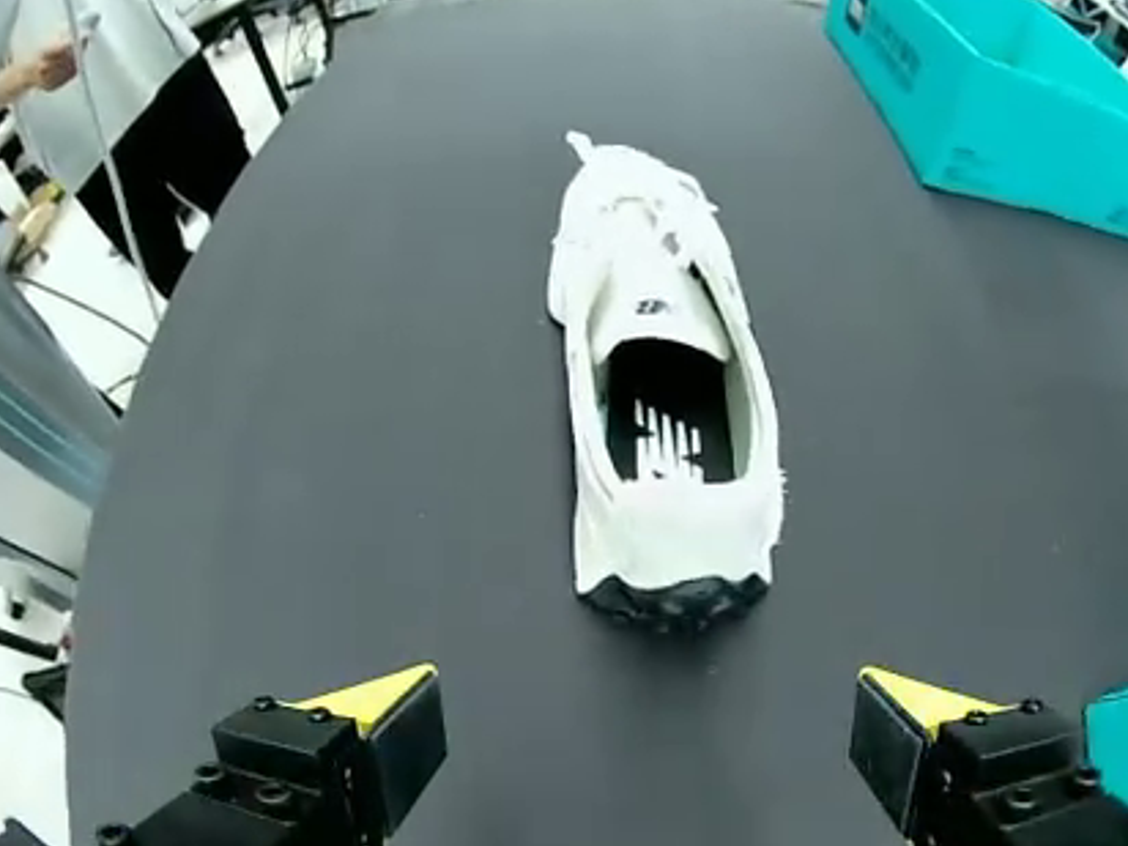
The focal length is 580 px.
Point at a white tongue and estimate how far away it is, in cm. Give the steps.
Pixel: (658, 302)
Edge pixels: (600, 305), (709, 303)
Size in the image = √((709 - 600)² + (305 - 303)²) = 109 px
True size ≈ 4.7 cm
Depth = focal length × true size / size in the image = 580 × 4.7 / 109 = 25.0 cm
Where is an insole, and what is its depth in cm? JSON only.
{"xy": [663, 384], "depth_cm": 24.8}
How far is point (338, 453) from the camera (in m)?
0.299
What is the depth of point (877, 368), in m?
0.331
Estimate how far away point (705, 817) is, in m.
0.227
